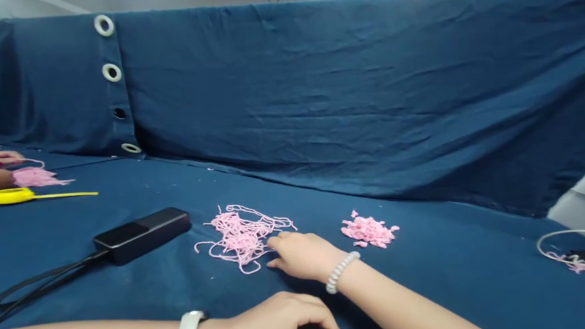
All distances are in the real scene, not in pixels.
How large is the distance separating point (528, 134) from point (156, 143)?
121.0 cm

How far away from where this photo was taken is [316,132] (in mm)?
677

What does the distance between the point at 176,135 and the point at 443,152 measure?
2.986 ft

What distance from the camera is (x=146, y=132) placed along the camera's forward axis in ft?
2.810

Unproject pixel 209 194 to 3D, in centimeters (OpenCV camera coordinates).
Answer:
(-23.6, 11.4, 59.5)

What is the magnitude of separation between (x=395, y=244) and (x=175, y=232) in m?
0.430

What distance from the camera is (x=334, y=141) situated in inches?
26.47

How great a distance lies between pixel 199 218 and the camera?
1.506 feet

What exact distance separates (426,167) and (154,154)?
1033mm

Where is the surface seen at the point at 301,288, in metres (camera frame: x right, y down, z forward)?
(0.013, 0.233, 0.283)

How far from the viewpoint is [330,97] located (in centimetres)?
61.9

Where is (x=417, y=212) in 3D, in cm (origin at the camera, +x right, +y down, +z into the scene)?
(34.8, 17.9, 57.3)

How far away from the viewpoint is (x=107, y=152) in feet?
2.956

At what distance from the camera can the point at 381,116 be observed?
0.610 meters

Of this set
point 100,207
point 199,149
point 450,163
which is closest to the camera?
point 100,207

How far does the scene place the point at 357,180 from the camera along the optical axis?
676mm

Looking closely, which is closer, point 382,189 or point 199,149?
point 382,189

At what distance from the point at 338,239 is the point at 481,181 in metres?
0.542

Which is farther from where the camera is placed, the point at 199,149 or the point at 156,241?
the point at 199,149

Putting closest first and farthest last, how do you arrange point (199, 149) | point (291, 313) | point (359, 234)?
point (291, 313) < point (359, 234) < point (199, 149)

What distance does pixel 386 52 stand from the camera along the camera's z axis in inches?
21.45

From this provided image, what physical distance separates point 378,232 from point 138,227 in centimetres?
44.4

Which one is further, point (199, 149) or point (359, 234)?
point (199, 149)
